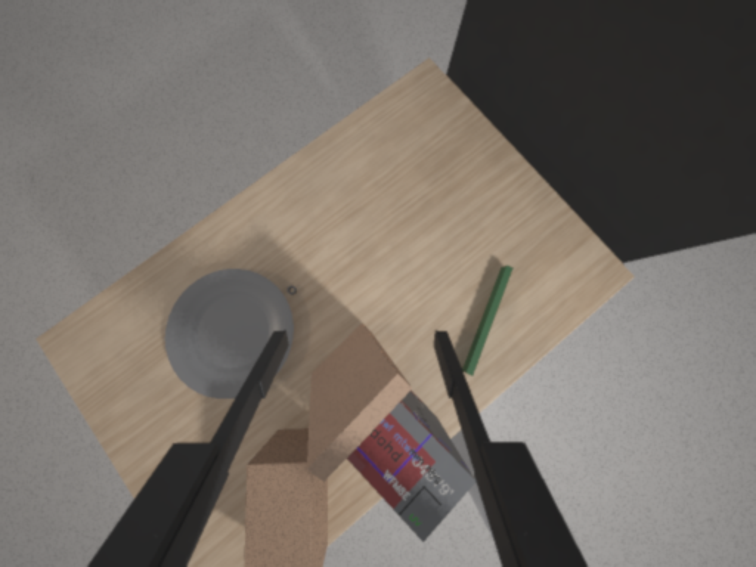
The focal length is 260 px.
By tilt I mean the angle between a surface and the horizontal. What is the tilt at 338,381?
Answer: 72°.
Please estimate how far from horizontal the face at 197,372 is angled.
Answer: 13°.
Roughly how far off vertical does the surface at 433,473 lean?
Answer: 90°.
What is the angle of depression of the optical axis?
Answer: 82°.
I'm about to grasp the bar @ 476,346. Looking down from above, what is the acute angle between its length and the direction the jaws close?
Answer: 66°.
